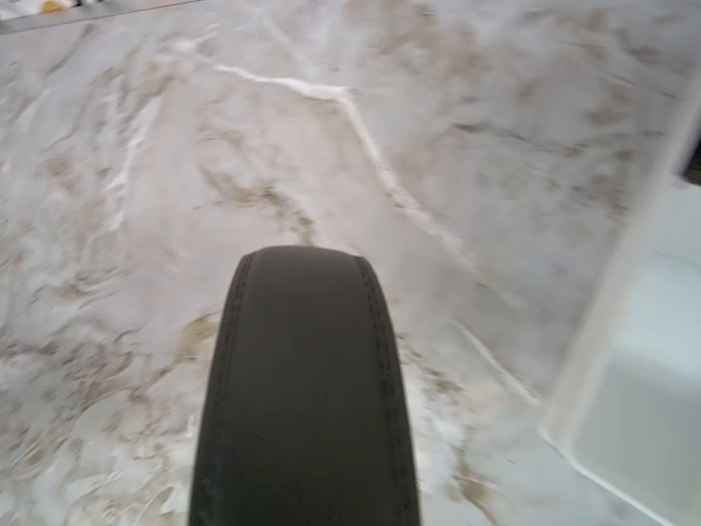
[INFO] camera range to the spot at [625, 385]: 24 cm
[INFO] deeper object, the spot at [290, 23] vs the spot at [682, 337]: The spot at [290, 23]
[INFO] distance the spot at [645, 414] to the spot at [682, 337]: 4 cm
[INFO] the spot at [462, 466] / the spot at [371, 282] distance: 22 cm
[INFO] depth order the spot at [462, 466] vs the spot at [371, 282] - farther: The spot at [462, 466]
